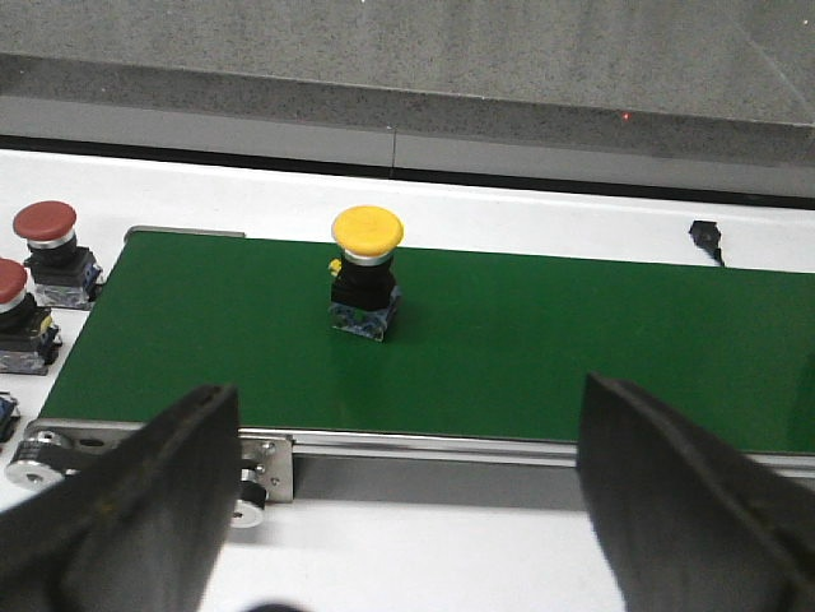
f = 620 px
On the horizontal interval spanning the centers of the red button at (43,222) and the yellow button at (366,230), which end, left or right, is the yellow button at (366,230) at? Right
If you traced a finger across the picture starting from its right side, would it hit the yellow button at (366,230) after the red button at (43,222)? No
